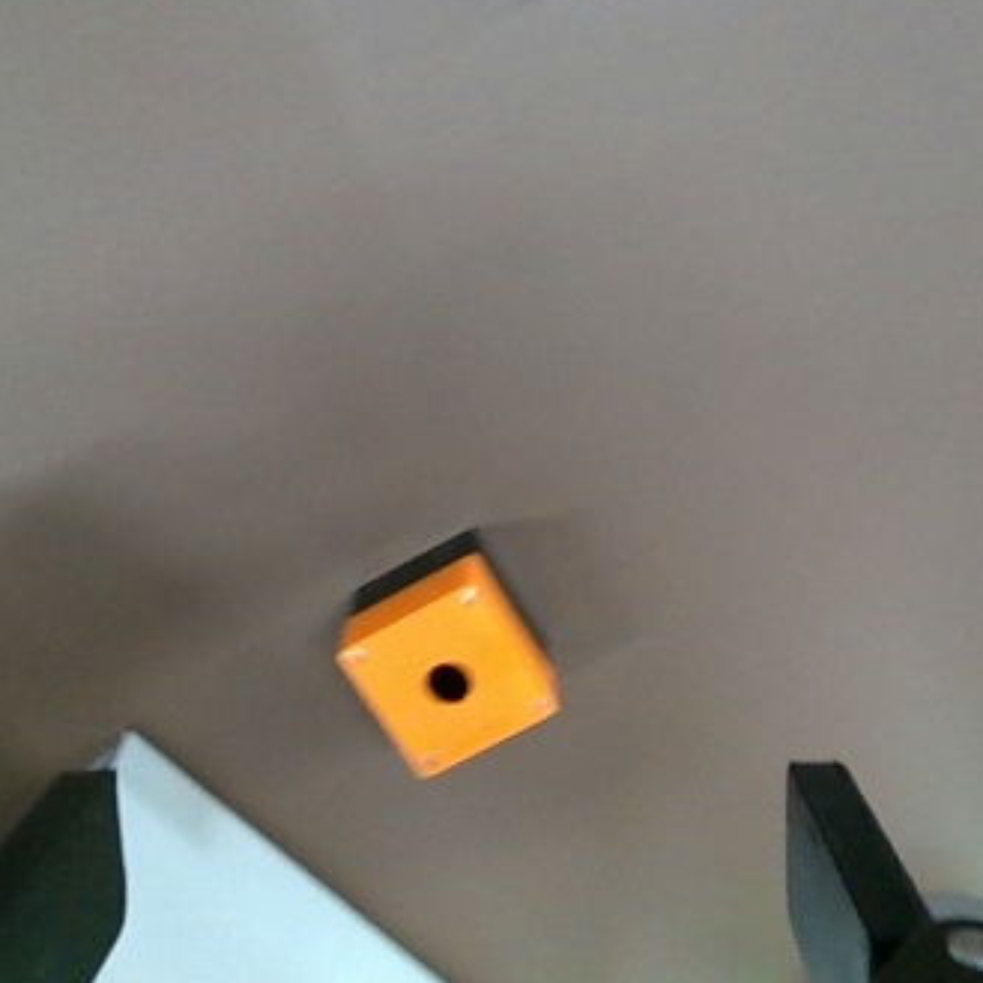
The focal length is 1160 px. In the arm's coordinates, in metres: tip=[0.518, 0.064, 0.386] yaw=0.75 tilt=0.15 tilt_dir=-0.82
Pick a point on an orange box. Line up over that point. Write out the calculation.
Orange box: at (440, 649)
Spot straight below the gripper: (496, 276)
Error right in the image ~ -0.028 m
Error up in the image ~ -0.159 m
Image right, in the arm's axes = (cos(yaw), sin(yaw)) = (cos(0.75), sin(0.75)) = (0.732, 0.682)
Image up, in the arm's axes = (-sin(yaw), cos(yaw)) = (-0.682, 0.732)
Move = error right * image right + error up * image up = -0.028 * (0.732, 0.682) + (-0.159) * (-0.682, 0.732) = (0.088, -0.135) m
Goal = tip + move = (0.518, 0.064) + (0.088, -0.135) = (0.606, -0.071) m
Distance to move = sqrt(0.088**2 + (-0.135)**2) = 0.161 m
Lined up before the move (within 0.02 m)? 0.161 >= 0.02, so no
